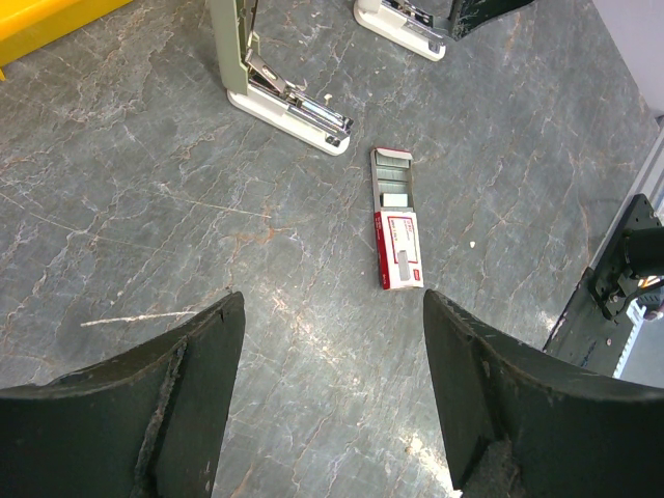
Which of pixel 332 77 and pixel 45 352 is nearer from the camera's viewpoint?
pixel 45 352

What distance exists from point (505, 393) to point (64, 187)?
0.914ft

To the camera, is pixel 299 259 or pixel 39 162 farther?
pixel 299 259

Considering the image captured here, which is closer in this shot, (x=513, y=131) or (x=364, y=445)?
(x=364, y=445)

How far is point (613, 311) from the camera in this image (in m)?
0.506

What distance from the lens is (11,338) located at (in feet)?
0.763

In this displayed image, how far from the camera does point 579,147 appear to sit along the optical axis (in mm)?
534

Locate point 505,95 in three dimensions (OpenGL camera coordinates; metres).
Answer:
(0.196, 0.180, -0.474)

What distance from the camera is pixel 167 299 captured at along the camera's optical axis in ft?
0.901

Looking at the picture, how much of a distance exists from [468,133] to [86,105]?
350 mm

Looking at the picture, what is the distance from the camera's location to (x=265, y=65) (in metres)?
0.283

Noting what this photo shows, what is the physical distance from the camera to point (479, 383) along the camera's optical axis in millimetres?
89

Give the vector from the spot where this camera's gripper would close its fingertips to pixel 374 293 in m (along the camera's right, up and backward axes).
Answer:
(0.033, -0.018, -0.204)

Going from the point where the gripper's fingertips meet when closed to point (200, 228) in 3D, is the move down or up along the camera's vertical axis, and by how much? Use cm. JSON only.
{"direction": "up", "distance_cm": 3.5}

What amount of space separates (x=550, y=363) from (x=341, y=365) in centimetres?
26.1

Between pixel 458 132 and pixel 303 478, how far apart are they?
355mm

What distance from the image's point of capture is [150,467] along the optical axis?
75 mm

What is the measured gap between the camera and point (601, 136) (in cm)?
56.3

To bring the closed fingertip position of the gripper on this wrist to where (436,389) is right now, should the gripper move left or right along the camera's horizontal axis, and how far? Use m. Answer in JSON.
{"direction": "right", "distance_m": 0.033}

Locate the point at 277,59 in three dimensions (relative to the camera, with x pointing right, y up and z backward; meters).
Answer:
(-0.051, 0.158, -0.336)

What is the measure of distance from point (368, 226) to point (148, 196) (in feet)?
0.581

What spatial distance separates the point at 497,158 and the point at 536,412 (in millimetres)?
434

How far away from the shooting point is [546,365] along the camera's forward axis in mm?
80

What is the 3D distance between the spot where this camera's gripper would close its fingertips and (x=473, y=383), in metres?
0.066

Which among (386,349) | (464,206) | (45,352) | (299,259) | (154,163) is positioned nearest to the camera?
(45,352)

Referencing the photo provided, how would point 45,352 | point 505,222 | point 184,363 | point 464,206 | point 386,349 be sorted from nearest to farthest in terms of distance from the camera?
1. point 184,363
2. point 45,352
3. point 386,349
4. point 464,206
5. point 505,222

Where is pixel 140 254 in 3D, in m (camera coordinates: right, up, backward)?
(-0.132, -0.003, -0.270)
